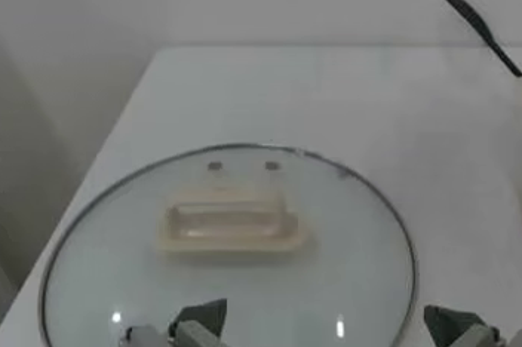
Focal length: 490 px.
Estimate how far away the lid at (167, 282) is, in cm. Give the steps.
Real span ≈ 27.9 cm
Endpoints: (40, 314), (402, 224)
Span in pixels = √((402 − 40)² + (314 − 224)²) = 373 px
Distance from the camera = focal length × real span / span in pixels = 490 × 27.9 / 373 = 36.7 cm
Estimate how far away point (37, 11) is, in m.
0.62
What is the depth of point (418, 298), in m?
0.35
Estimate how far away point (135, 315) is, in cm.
33.6
